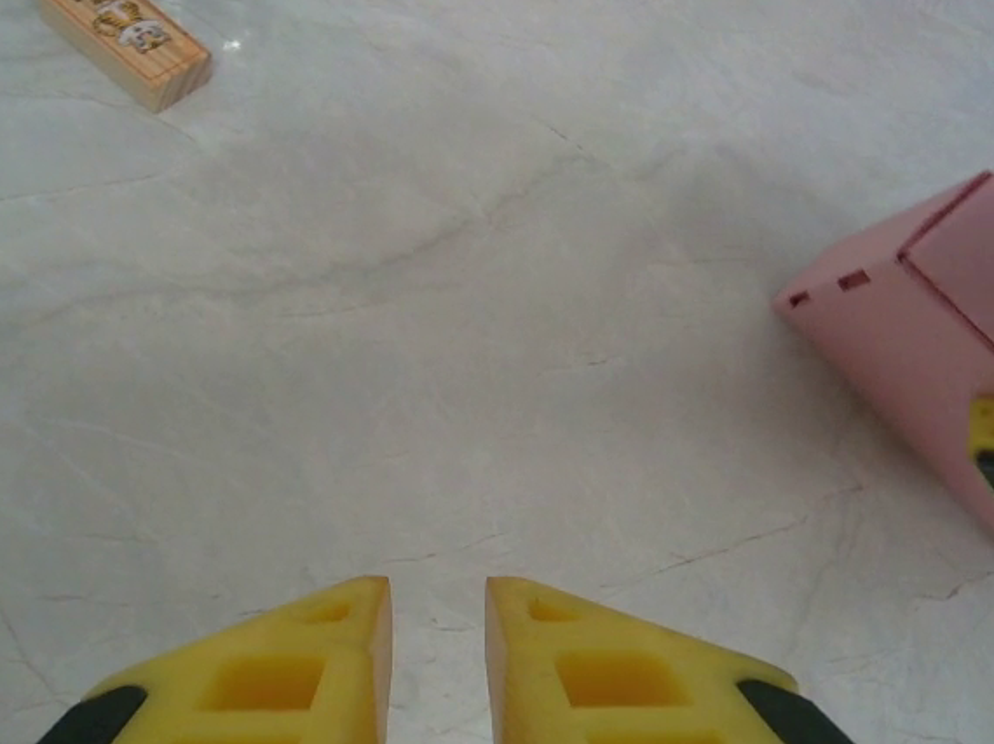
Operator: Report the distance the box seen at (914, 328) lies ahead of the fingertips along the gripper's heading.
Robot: 6in
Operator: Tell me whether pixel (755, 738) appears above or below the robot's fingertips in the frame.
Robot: Below
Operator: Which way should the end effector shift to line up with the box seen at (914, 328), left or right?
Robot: Right
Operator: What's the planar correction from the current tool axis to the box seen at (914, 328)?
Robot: Right: 7in; down: 1in
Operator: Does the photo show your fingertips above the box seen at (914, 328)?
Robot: No
